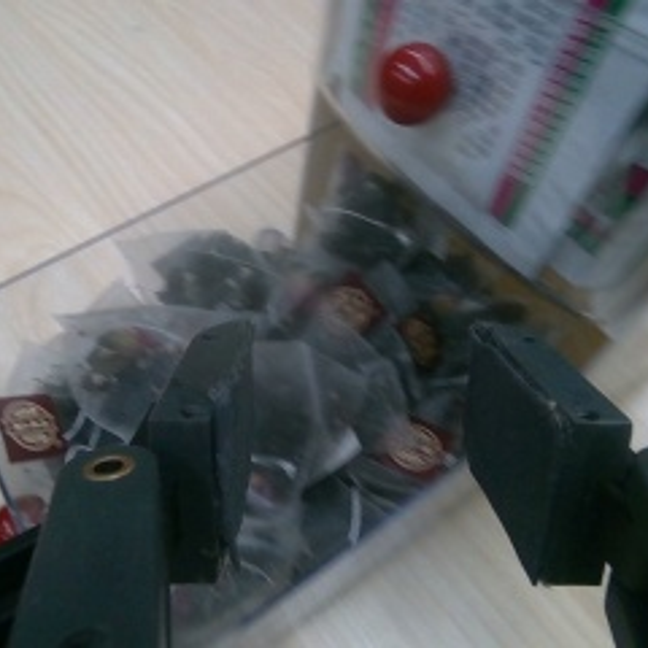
Q: Depth of the red knob located at (417, 66) from the viewer?
A: 124 mm.
Q: What's the red knob located at (417, 66)'s width?
A: 15 mm.
